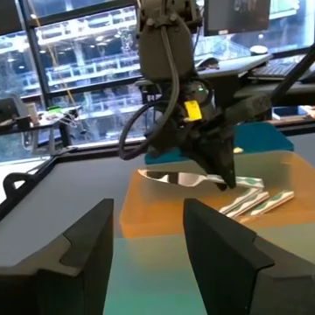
**Quick one: lateral offset from the jaws to the silver knife near [176, 178]? Use millimeters. Count left as positive.**
-78

**How far from the camera would you say the silver knife near [176, 178] is? Use millimeters.**
464

